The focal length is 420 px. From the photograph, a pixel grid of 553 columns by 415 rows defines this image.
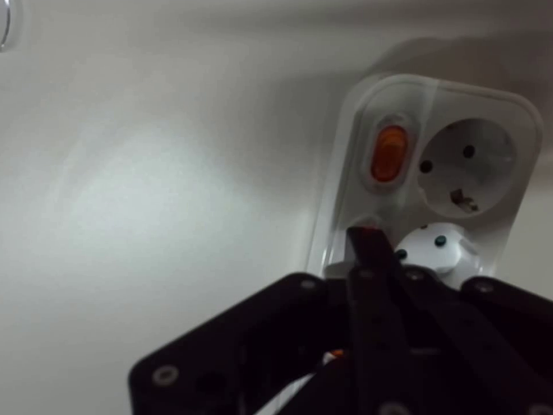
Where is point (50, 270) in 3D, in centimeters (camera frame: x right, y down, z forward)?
(-11.6, 3.2, 22.2)

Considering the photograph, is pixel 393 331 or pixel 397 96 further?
pixel 397 96

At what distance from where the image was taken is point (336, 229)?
0.176 meters

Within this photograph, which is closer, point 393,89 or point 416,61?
point 393,89

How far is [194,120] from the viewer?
195 millimetres

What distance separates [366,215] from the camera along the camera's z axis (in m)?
0.172

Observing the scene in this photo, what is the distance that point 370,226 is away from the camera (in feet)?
0.554

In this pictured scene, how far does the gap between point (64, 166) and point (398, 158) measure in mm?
152

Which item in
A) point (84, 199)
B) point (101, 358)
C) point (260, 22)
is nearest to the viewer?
point (260, 22)

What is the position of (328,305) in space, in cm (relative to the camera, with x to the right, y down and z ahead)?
(1.5, 2.8, 12.1)

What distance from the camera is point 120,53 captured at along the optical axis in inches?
7.26

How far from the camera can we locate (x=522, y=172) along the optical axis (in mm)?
167

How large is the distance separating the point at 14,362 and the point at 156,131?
160 millimetres

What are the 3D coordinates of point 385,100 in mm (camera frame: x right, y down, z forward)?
(41, -40, 158)

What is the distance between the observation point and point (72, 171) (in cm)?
20.3

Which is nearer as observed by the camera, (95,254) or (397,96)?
(397,96)

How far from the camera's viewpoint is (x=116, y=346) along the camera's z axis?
0.786 ft

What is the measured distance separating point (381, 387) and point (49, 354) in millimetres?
228

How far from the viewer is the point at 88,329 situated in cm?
23.6

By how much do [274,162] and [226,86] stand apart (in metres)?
0.041

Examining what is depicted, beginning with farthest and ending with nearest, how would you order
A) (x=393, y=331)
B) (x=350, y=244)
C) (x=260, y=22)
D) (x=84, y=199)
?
(x=84, y=199), (x=260, y=22), (x=350, y=244), (x=393, y=331)

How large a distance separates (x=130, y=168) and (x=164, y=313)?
8.2 centimetres

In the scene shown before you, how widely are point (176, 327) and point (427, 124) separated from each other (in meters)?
0.167
